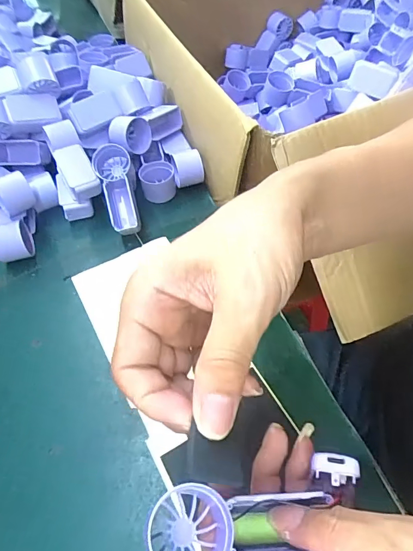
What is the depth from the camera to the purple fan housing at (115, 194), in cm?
43.8
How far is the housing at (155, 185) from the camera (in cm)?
46.6
